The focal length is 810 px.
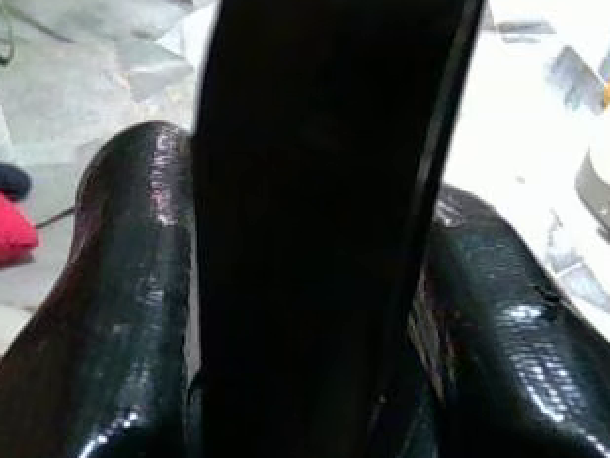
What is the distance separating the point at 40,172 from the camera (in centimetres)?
131.7

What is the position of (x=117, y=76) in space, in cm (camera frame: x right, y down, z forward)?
(-37.3, -30.3, 154.0)

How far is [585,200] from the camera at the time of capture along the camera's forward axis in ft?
4.22

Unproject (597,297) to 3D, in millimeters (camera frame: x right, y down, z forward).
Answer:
(397, 90, 1156)

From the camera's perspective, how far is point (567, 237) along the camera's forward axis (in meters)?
1.24

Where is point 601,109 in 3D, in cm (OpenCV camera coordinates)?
(52.9, -21.8, 148.1)

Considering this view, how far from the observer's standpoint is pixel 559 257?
47.65 inches

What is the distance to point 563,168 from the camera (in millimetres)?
1358

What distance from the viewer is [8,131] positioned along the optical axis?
1395 millimetres

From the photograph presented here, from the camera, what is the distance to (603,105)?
1488mm

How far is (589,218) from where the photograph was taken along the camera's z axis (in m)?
1.27

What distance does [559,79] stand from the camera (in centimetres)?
155.0
